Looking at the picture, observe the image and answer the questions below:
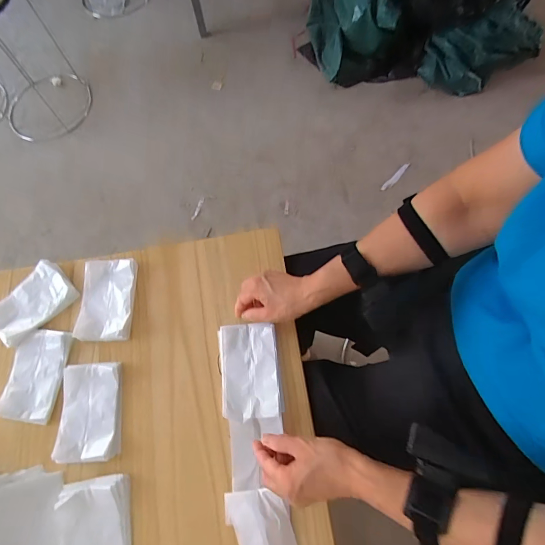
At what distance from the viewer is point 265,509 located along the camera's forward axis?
1.426ft

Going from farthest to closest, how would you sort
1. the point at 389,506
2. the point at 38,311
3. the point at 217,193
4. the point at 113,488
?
1. the point at 217,193
2. the point at 38,311
3. the point at 113,488
4. the point at 389,506

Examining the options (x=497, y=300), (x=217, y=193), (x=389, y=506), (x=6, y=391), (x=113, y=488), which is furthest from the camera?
(x=217, y=193)

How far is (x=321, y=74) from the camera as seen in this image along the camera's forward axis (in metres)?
1.293

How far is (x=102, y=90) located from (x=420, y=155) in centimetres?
116.5

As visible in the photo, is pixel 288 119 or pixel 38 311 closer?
pixel 38 311

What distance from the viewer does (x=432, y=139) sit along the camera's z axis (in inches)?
46.04

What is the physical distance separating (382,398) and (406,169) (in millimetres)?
861

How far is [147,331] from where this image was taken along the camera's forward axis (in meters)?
0.526

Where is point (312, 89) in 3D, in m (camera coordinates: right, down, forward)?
(0.135, -0.637, 1.250)

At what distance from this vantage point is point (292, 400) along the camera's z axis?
50.0 cm

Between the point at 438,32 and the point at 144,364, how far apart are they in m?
1.266

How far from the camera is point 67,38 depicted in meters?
1.331

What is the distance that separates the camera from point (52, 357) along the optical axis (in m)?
0.517

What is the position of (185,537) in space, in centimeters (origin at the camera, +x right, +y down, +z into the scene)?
(-11.2, 33.8, 44.9)

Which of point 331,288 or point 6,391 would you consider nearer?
point 331,288

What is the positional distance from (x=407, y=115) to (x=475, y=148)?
9.51 inches

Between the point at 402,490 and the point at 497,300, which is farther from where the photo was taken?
the point at 497,300

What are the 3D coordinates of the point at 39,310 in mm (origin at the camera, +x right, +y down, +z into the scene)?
(-369, 60, 539)

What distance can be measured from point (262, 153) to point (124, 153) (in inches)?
19.67

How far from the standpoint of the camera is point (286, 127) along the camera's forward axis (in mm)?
1134

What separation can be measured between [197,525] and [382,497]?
0.261m

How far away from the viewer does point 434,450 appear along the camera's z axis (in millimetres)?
351
